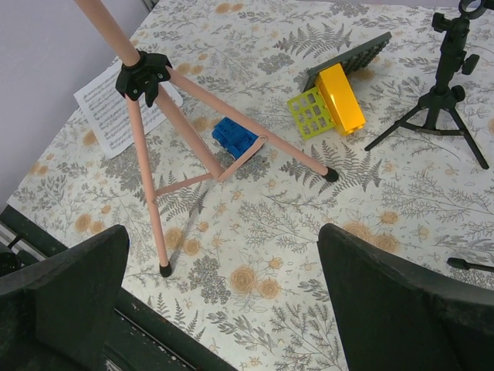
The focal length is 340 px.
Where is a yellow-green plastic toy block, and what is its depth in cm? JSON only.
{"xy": [306, 106], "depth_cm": 55.7}
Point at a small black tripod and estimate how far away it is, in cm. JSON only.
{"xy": [441, 100], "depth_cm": 42.2}
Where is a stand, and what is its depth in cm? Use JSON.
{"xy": [147, 69], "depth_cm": 34.4}
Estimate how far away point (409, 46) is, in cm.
58.4
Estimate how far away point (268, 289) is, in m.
0.48
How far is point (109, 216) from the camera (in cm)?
64.9
